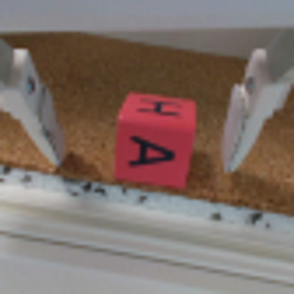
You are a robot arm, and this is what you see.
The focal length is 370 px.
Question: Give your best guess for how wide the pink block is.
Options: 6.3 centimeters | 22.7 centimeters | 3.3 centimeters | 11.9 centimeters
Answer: 3.3 centimeters

